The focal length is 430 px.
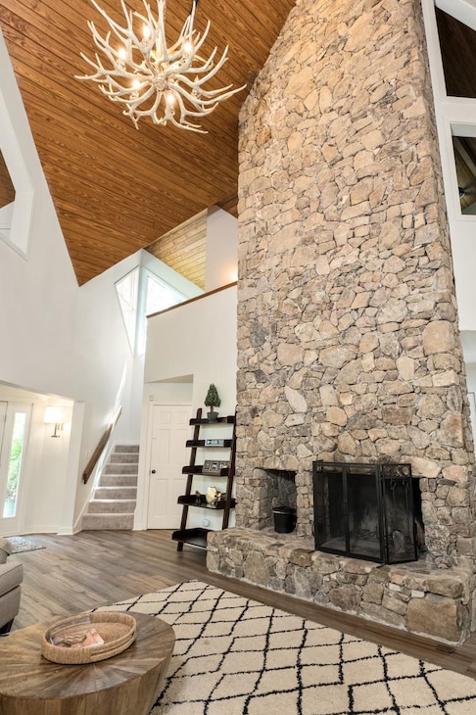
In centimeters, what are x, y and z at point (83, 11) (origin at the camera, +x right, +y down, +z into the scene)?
(-157, -355, 450)

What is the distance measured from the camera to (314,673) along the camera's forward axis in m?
2.52

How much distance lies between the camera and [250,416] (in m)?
5.15

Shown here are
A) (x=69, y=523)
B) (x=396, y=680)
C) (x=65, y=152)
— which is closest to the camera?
(x=396, y=680)

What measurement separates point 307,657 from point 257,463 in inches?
92.1

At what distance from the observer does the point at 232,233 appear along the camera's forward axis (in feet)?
27.1

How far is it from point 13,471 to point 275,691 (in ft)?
18.5

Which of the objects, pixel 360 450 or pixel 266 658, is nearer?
pixel 266 658

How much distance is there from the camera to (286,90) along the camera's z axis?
5.53 metres

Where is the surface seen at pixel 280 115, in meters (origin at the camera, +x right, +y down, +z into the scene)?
(0.56, -3.14, 5.57)

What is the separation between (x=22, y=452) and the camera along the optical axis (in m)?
6.83

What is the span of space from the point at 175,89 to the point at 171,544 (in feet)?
17.2

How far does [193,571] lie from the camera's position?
181 inches

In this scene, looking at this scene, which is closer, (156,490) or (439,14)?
(439,14)

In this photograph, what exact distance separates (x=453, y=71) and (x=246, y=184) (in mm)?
3182

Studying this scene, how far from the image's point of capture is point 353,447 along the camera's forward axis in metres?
4.09

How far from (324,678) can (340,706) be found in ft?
0.88

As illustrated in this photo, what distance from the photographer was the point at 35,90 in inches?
193

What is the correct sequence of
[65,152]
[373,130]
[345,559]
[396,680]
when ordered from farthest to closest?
1. [65,152]
2. [373,130]
3. [345,559]
4. [396,680]

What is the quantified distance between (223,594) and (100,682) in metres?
2.27

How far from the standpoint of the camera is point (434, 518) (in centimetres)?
346

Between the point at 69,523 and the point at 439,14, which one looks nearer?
the point at 439,14

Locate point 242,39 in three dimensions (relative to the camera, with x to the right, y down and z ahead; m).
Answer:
(0.07, -4.05, 5.50)
